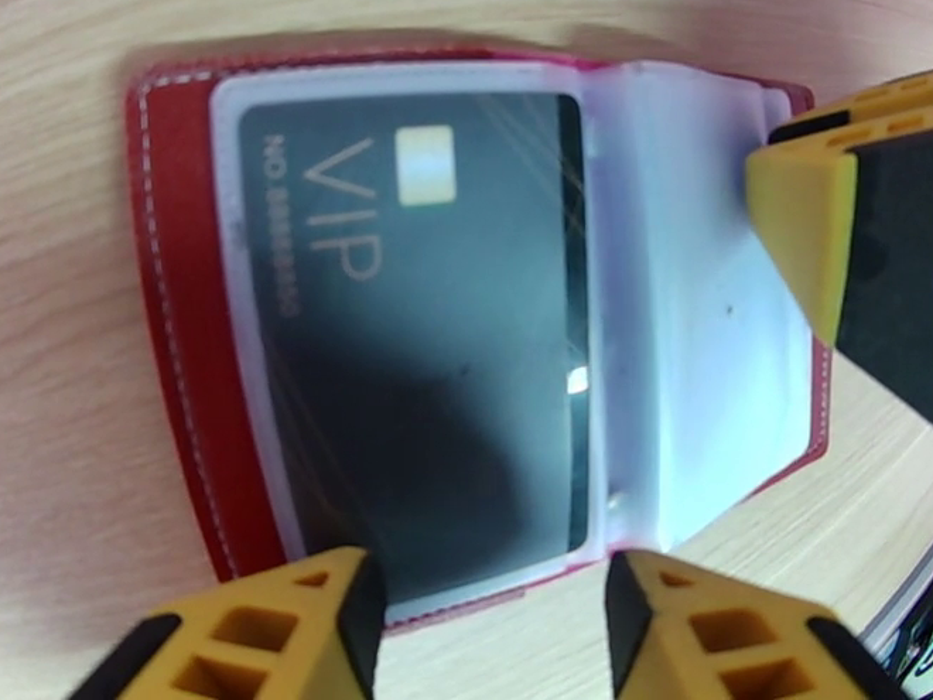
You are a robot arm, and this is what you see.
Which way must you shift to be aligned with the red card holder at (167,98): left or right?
left
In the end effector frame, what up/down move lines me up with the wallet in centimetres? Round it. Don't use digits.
up by three centimetres
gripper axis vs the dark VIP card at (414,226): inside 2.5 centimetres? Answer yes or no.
no
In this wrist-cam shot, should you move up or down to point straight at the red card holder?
up
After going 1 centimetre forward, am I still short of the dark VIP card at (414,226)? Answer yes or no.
yes
